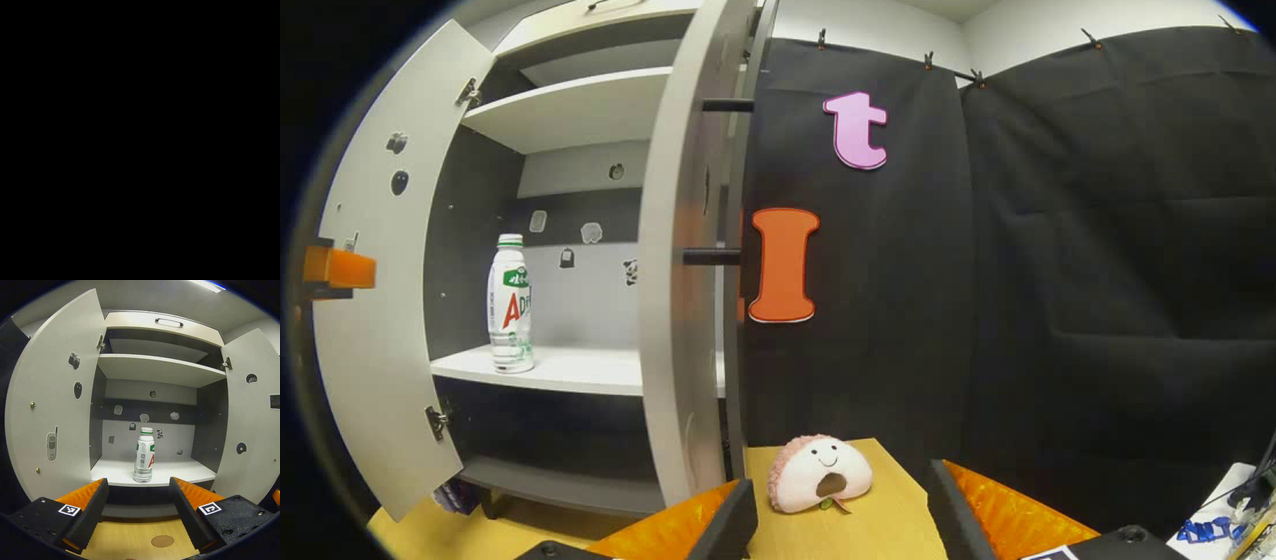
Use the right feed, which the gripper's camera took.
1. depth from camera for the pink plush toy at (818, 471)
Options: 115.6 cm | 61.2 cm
61.2 cm
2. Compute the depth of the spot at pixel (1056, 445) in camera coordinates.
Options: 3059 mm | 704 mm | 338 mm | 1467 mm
704 mm
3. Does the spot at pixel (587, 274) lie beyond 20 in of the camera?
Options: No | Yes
Yes
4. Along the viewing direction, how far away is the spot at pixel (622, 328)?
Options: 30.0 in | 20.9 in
30.0 in
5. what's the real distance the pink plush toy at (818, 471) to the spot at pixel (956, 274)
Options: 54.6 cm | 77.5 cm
77.5 cm
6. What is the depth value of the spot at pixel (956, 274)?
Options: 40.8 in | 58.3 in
40.8 in
